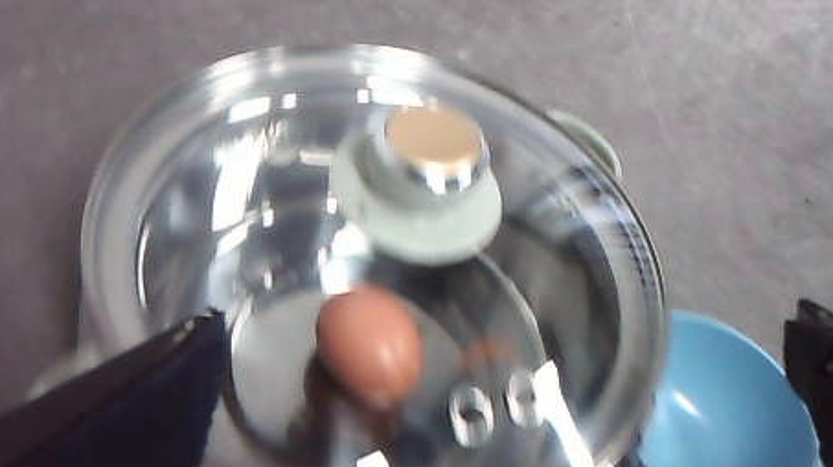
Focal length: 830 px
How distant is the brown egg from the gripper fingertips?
About 257 millimetres straight-line.
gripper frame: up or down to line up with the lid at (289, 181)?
Move down.
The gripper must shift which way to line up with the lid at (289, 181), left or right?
Left, as far as I can tell.
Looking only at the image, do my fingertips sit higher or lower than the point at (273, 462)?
In the image, the fingertips appear higher than the point at (273, 462).
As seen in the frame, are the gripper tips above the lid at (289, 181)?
No.
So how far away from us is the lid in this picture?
Roughly 416 millimetres.
